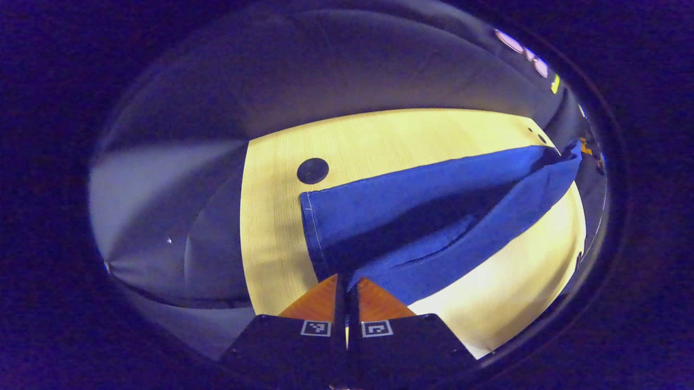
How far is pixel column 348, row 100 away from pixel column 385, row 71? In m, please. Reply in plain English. The actual distance between pixel column 348, row 100 and pixel column 385, row 71 is close to 0.086 metres.
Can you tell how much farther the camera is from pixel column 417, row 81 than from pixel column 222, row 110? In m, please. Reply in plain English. How much farther pixel column 417, row 81 is than pixel column 222, row 110 from the camera: 0.033 metres.
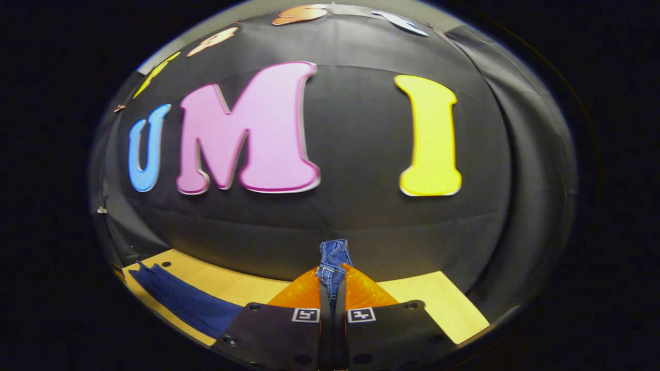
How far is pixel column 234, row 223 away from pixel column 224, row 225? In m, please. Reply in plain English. The actual distance between pixel column 234, row 223 and pixel column 224, row 225 is close to 0.036 metres.
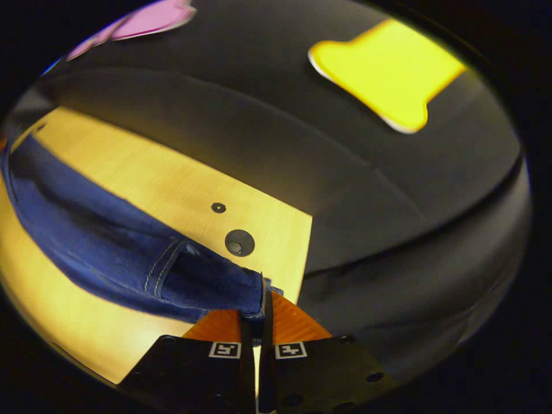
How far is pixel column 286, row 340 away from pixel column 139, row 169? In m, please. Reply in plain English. The actual distance between pixel column 286, row 340 and pixel column 139, row 169 is close to 0.375 metres.
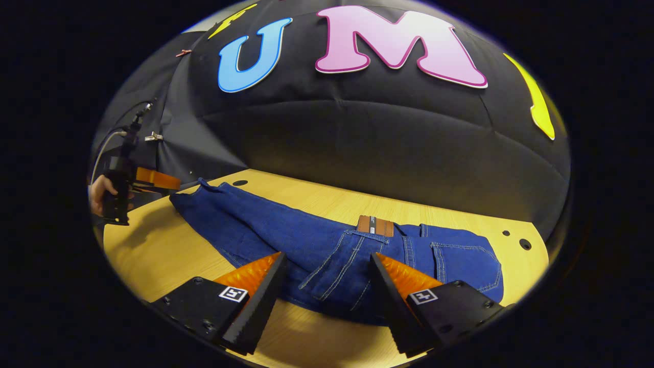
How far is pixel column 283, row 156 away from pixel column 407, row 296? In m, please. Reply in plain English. The actual distance between pixel column 283, row 156 and pixel column 407, row 296 is close to 0.454 metres.
